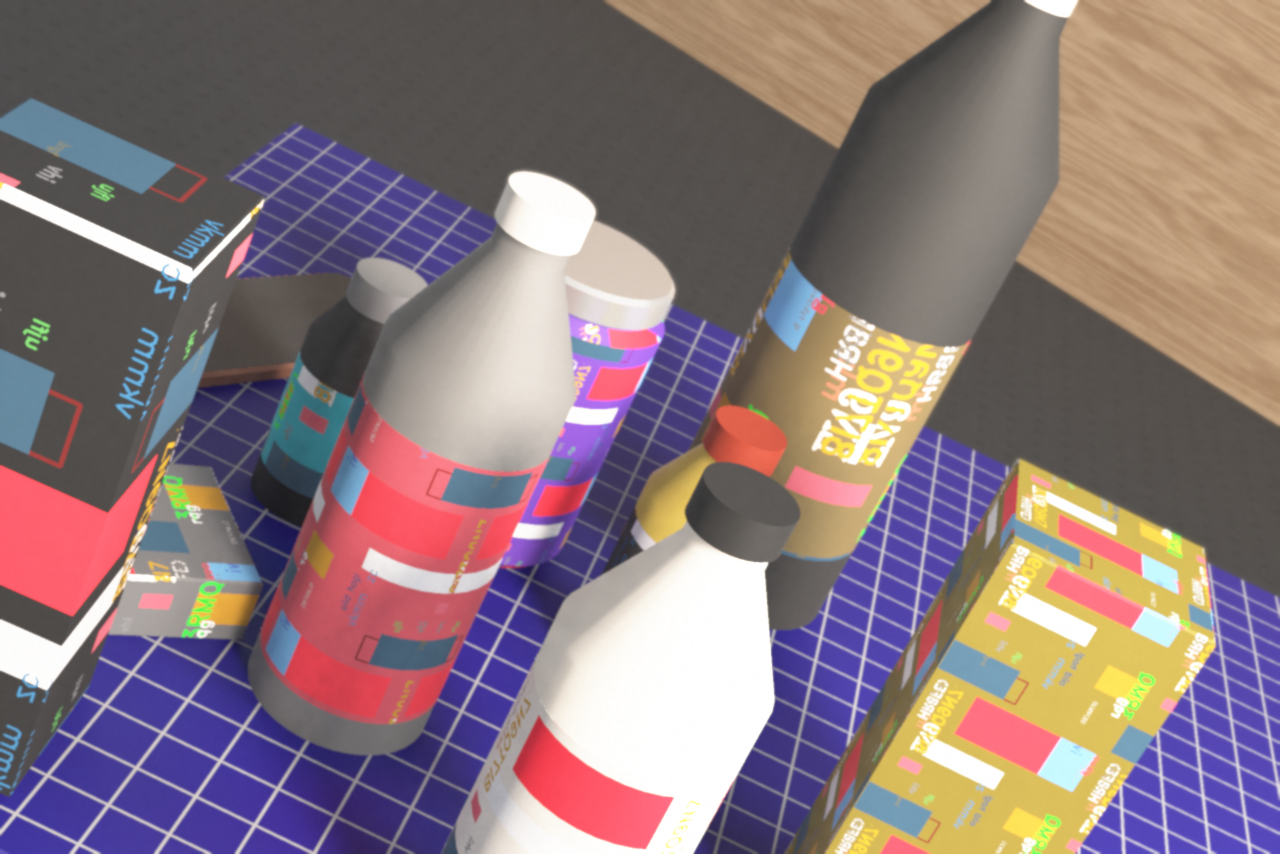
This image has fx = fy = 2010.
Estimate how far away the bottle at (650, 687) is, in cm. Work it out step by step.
Real size ≈ 6.7 cm
Opposite edges: (547, 636), (755, 739)
Size in pixels = √((755 − 547)² + (739 − 636)²) = 232 px
Distance from the camera = focal length × real size / size in pixels = 2010 × 6.7 / 232 = 58.0 cm
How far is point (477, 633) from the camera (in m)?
0.81
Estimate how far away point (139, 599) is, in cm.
71.3
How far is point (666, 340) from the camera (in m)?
1.13
